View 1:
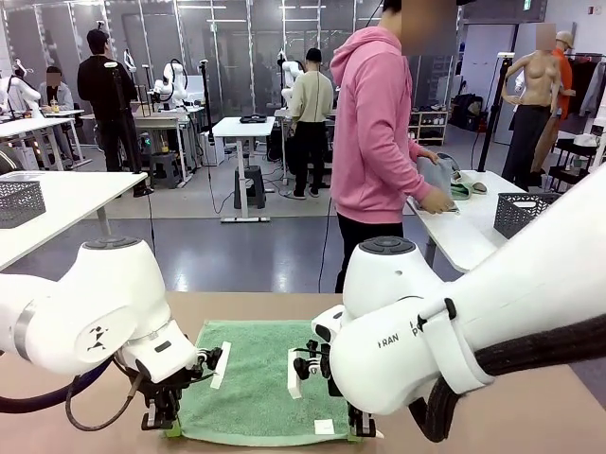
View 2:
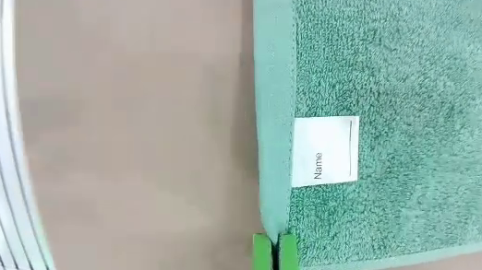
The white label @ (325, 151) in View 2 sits 15.2 cm from the camera.
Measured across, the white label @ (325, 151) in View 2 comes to 3.1 cm.
